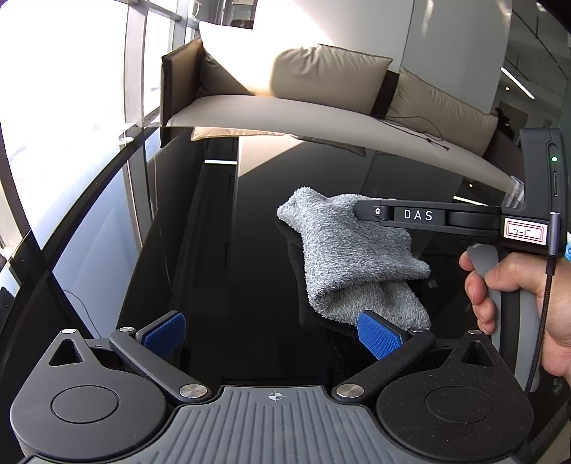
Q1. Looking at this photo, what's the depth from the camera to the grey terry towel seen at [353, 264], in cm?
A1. around 19.1 cm

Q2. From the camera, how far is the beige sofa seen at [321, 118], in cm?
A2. around 84.7 cm

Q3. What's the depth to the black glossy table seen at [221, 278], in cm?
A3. around 21.1 cm

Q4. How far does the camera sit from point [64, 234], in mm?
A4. around 219 mm

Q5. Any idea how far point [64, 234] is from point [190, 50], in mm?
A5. around 907 mm

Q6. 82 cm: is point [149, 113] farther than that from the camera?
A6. yes

